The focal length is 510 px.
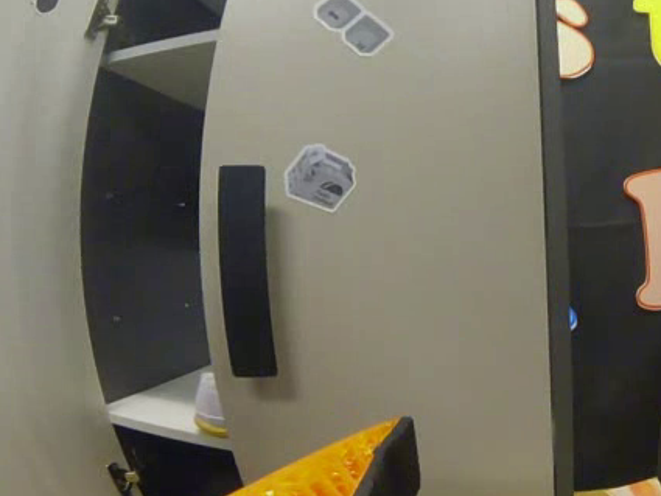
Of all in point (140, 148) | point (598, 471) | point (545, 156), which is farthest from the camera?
point (598, 471)

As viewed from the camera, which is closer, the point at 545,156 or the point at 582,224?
the point at 545,156

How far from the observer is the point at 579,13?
885mm

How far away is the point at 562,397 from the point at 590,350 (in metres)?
0.624

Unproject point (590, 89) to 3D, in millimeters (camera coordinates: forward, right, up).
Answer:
(873, 517, 380)

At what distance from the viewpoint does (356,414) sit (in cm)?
36.6

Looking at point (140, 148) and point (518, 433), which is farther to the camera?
point (140, 148)

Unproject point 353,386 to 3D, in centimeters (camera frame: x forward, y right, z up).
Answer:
(36.6, 1.2, -11.7)

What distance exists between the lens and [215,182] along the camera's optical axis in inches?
14.30

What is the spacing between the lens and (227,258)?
343 mm

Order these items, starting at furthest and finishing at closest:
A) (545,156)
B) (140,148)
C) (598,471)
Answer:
(598,471), (140,148), (545,156)

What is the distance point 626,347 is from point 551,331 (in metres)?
0.665

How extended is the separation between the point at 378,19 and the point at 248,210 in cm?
19.5

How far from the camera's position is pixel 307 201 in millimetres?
364

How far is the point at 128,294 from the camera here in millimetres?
600

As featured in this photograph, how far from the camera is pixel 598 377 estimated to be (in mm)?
865

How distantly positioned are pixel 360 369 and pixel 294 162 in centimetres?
17.7

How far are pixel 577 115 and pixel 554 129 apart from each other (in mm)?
655

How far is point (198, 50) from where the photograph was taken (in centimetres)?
50.0

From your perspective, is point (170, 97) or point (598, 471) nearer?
point (170, 97)

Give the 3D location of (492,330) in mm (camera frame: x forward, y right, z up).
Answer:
(355, 119, -72)

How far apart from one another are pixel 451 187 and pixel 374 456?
0.266 m

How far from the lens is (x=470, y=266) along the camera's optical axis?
0.355 metres
